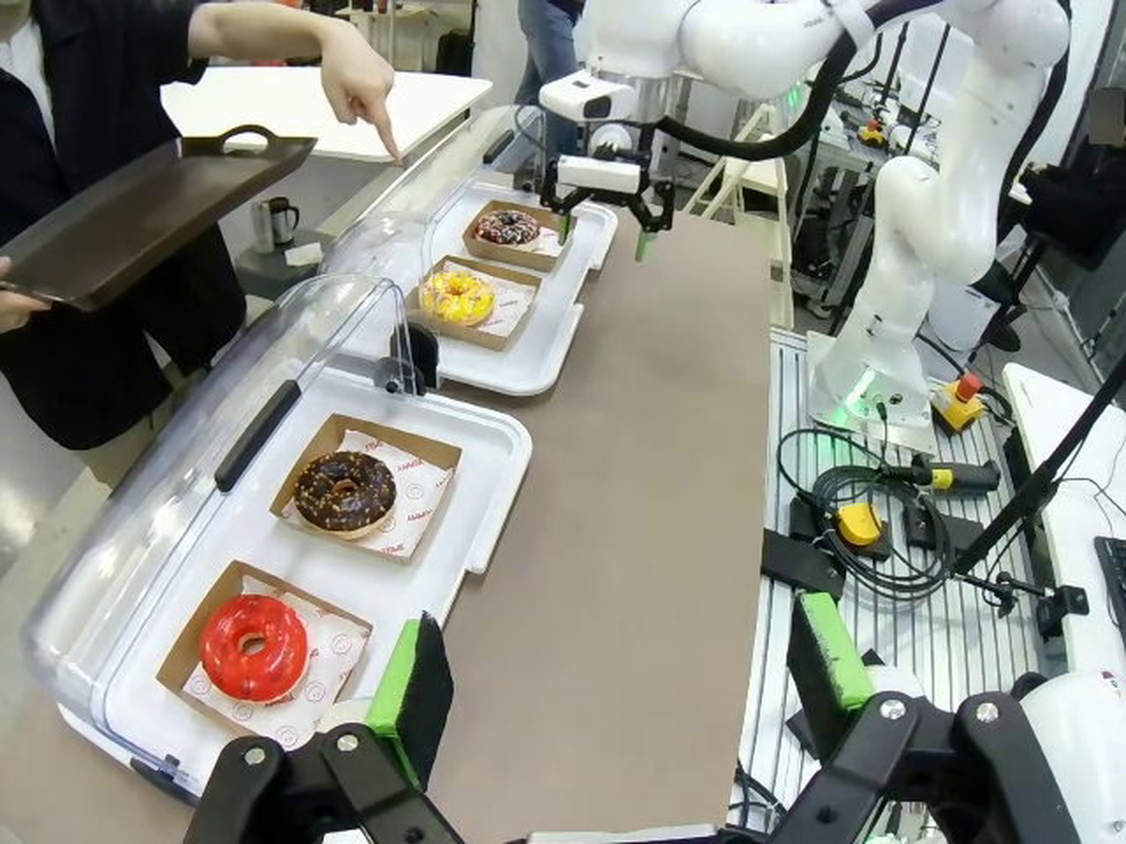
Operator: Cropping slivers off the image's upper edge, which object is lost sooner, the yellow sprinkled donut at [454, 298] or the chocolate donut at [345, 491]?
Robot: The yellow sprinkled donut.
Operator: If the chocolate donut at [345, 491] were pushed sideways toward the image's nearest edge, would it go right or left?
Robot: Left.
Operator: Were the two exactly the same model, which would appear tinier in this gripper's view, the yellow sprinkled donut at [454, 298] or the red-glazed donut at [255, 642]?
Robot: The yellow sprinkled donut.
Operator: Sorting objects by depth in ascending order, with depth measured from the camera, which comes first, the red-glazed donut at [255, 642] or the yellow sprinkled donut at [454, 298]?
Robot: The red-glazed donut.
